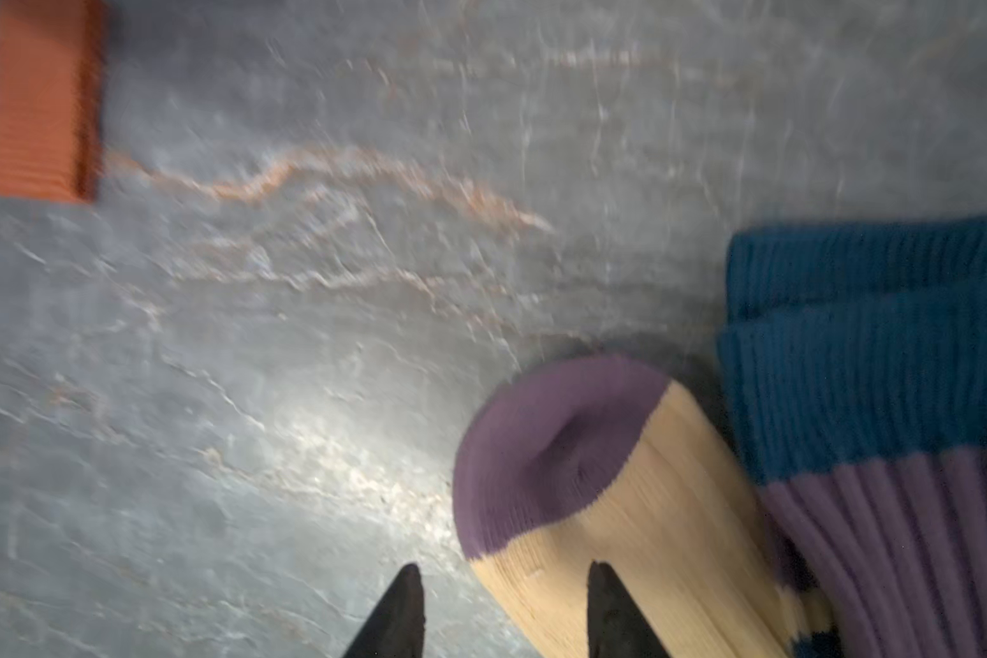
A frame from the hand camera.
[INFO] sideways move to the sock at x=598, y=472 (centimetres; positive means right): 2.7
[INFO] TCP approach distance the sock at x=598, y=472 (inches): 1.4
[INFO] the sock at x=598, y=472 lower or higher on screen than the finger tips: higher
